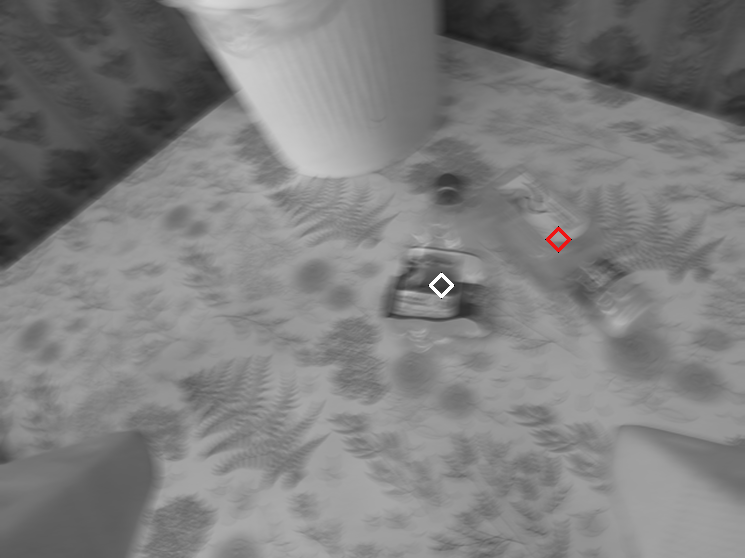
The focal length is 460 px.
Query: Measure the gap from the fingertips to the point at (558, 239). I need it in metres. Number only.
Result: 0.298
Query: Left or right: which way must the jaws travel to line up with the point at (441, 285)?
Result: right
